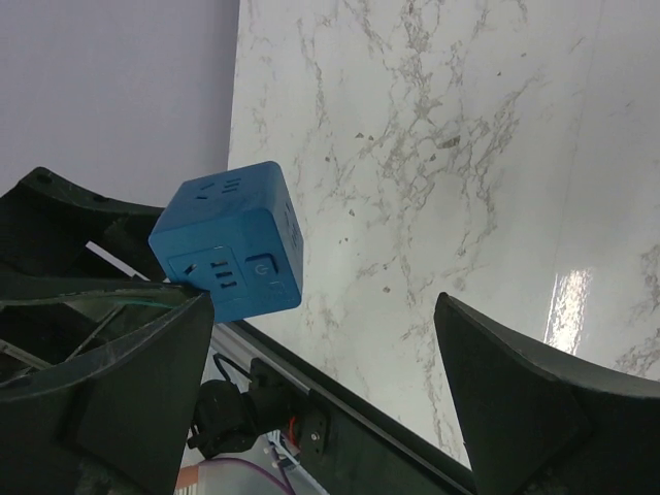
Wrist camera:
In the gripper's forward direction, the gap from the tips to the blue block measures 4.1 cm.
Lining my fingers up with the blue block takes a sideways move of 4.4 cm to the left.
